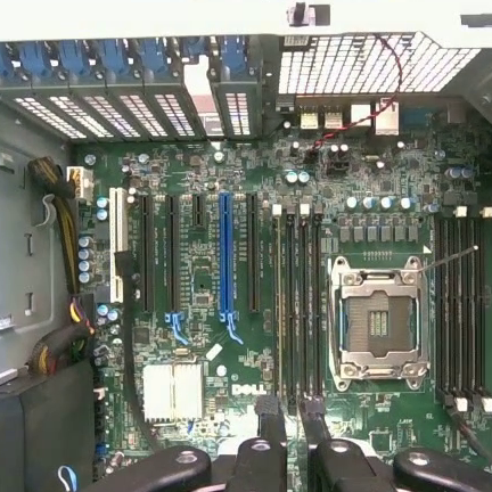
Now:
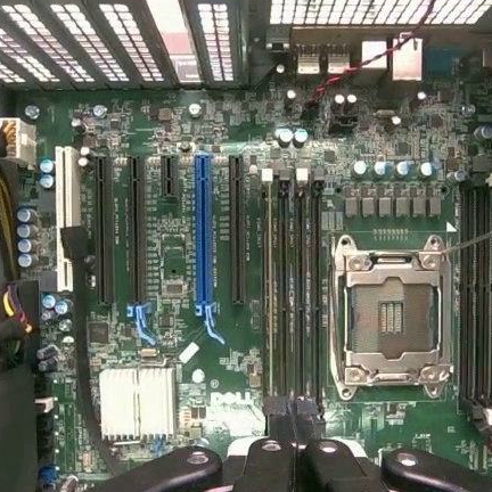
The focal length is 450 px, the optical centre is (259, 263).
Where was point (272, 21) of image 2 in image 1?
[280, 91]
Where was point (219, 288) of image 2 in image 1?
[238, 300]
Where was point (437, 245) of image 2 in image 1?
[416, 264]
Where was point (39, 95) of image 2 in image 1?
[95, 146]
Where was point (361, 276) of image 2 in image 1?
[353, 289]
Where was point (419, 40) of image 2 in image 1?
[396, 104]
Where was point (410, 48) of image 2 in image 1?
[389, 110]
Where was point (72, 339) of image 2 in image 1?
[120, 341]
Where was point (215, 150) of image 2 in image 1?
[235, 189]
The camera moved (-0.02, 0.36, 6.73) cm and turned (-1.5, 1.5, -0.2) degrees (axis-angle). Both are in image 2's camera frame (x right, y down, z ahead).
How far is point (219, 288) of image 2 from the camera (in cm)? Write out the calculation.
In image 1: (238, 300)
Lens distortion: small
Corrected for the turn = (238, 300) rotated by (1.5, -1.5, 0.2) degrees = (226, 288)
Shift in x = 226 - 219 = 7 px, too small to triangulate
Depth by eye ≈ 28.0 cm
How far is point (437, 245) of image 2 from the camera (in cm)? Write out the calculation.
In image 1: (416, 264)
Lens distortion: small
Corrected for the turn = (416, 264) rotated by (1.5, -1.5, 0.2) degrees = (403, 253)
Shift in x = 403 - 437 = -34 px
Pixels from centre = 403 - 259 = 144 px
Depth = (focal length × move right - pixels from centre × move ahead) / shift = (450 × (-0.02) - 144 × 6.73) / (-34) = (-9 - 969.12) / (-34) = -978.12 / (-34) = 28.8 cm
